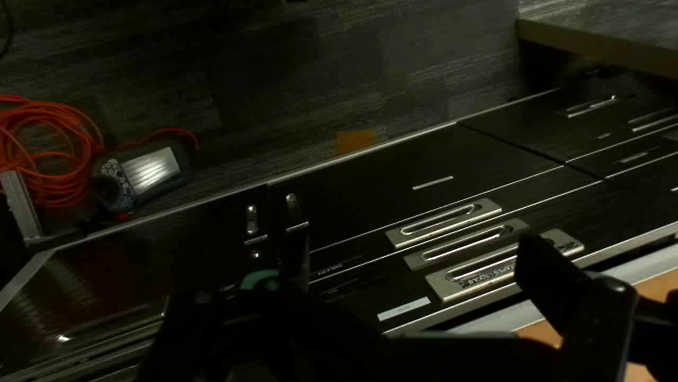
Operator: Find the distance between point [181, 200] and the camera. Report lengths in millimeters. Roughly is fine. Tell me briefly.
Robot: Along the camera's viewing axis, point [181, 200] is 1254 mm out.
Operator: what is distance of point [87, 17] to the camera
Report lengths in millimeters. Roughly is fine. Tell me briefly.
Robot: Point [87, 17] lies at roughly 1019 mm from the camera.
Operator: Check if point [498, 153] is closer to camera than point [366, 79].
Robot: yep
